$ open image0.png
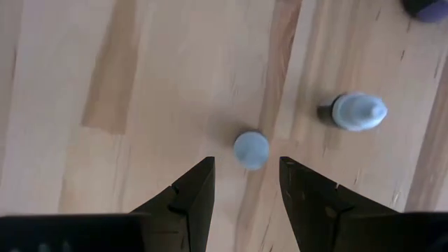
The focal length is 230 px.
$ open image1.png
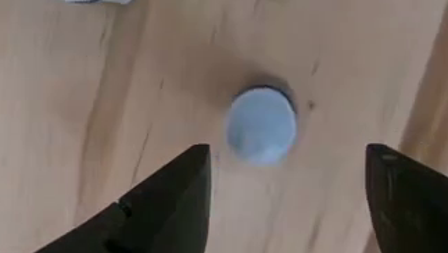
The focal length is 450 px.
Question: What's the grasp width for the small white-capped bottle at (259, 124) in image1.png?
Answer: roughly 0.017m

